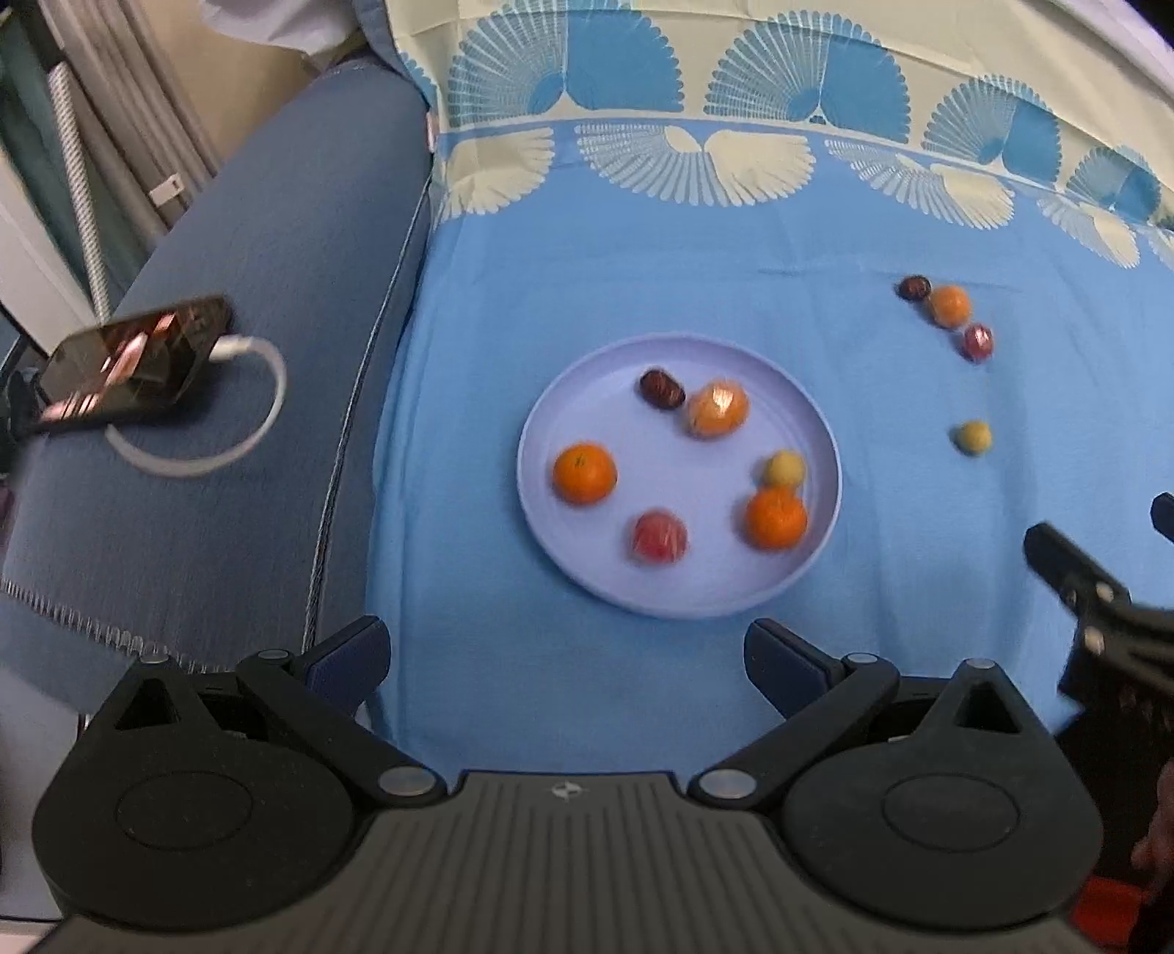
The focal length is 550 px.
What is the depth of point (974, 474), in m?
0.31
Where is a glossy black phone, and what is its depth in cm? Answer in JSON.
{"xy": [128, 369], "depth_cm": 21.1}
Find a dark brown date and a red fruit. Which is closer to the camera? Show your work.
Dark brown date: pixel (662, 392), depth ~ 35.2 cm
Red fruit: pixel (658, 534), depth ~ 29.6 cm
Comparison: 29.6 < 35.2
Closer to the camera: red fruit
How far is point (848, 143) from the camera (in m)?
0.51
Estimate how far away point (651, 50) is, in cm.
44.8
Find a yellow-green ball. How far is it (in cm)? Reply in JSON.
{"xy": [784, 468], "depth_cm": 31.1}
